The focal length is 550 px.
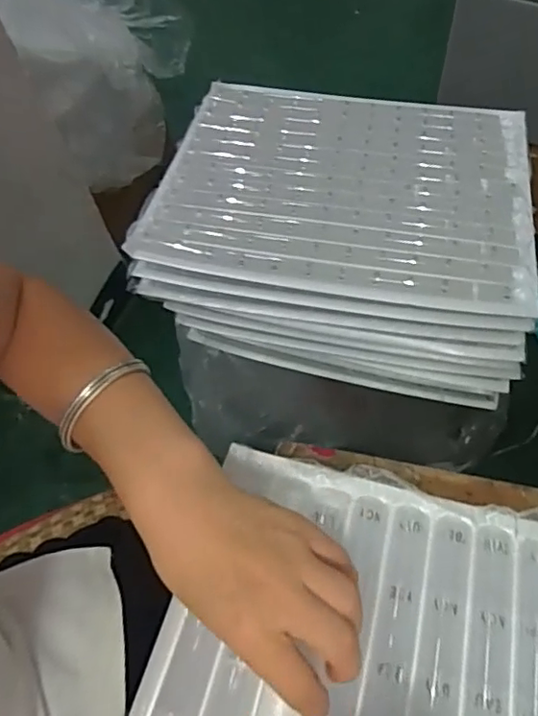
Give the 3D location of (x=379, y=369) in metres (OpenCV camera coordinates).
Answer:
(0.157, 0.007, 0.769)

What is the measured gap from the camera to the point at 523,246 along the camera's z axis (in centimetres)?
59.5

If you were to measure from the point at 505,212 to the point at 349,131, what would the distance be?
0.784 feet

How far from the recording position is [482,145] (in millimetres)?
669

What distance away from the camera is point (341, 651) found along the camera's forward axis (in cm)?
30.1

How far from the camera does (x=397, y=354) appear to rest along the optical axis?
70.7cm

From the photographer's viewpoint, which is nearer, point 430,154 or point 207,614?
point 207,614

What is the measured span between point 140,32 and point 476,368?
0.91 meters

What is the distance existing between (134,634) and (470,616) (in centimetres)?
22.1

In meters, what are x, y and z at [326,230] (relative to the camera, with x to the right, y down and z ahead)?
(0.070, -0.155, 0.628)

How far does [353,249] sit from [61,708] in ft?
1.45

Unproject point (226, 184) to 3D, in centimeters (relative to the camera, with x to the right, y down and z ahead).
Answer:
(-5.1, -22.3, 67.4)

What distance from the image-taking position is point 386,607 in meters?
0.35

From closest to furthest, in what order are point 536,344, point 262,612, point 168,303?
point 262,612 → point 168,303 → point 536,344

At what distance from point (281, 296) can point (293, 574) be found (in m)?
0.37

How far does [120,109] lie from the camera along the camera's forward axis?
959mm

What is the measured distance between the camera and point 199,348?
86.5cm

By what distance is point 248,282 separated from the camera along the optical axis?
2.055 ft

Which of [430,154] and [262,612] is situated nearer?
[262,612]

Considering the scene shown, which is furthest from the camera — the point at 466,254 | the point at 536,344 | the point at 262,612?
the point at 536,344

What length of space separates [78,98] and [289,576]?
0.92 metres

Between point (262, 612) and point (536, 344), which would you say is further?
point (536, 344)

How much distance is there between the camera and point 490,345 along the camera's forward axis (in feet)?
2.06
